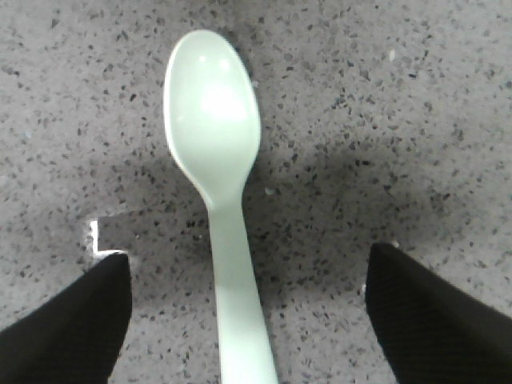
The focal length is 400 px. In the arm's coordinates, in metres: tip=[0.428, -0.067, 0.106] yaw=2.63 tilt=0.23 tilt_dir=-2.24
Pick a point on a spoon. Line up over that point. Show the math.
Spoon: at (210, 107)
Going straight down, the gripper lands at: (244, 250)
Gap right in the picture ≈ -0.012 m
Gap up in the picture ≈ 0.050 m
Picture right, in the arm's axes = (cos(yaw), sin(yaw)) = (cos(2.63), sin(2.63)) = (-0.872, 0.490)
Picture up, in the arm's axes = (-sin(yaw), cos(yaw)) = (-0.490, -0.872)
Move = gap right · picture right + gap up · picture up = -0.012 · (-0.872, 0.490) + 0.050 · (-0.490, -0.872) = (-0.014, -0.049) m
New position = tip + move = (0.428, -0.067) + (-0.014, -0.049) = (0.414, -0.116) m
Length of the move = √((-0.014)² + (-0.049)²) = 0.051 m
Already lined up (within 0.02 m)? 0.051 ≥ 0.02, so no
